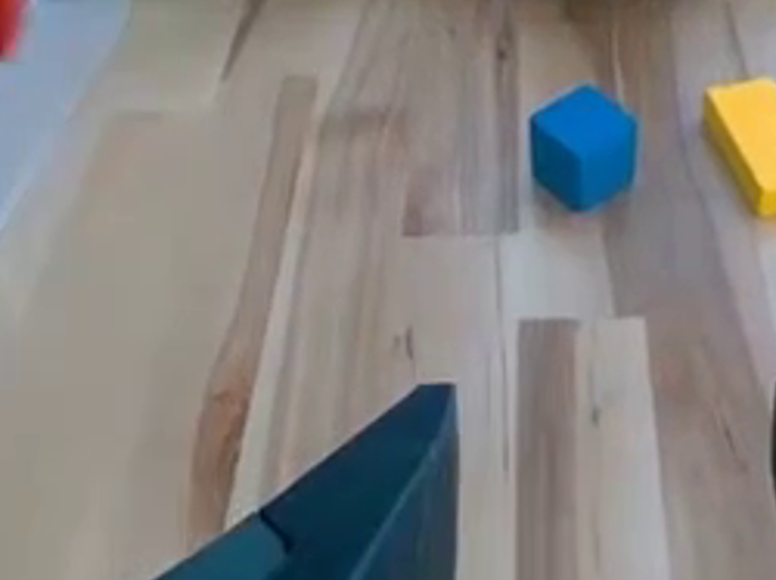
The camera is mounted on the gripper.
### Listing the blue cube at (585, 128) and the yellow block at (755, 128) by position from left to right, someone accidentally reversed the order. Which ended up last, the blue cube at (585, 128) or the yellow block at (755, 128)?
The blue cube

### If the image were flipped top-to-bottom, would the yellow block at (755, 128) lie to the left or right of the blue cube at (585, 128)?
Right

